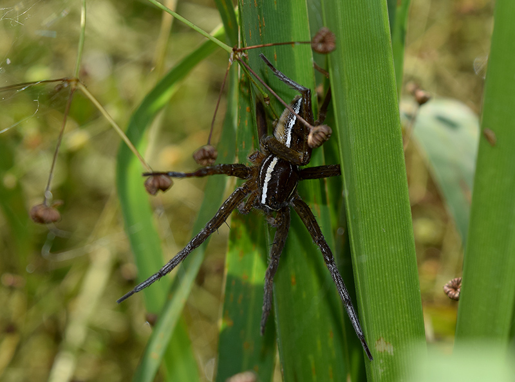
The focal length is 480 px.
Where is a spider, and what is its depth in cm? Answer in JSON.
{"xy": [274, 190], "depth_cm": 8.1}
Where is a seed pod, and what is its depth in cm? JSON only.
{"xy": [44, 214], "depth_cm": 7.8}
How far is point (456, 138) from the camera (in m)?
0.112
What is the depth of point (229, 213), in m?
0.084
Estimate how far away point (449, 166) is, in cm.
11.0
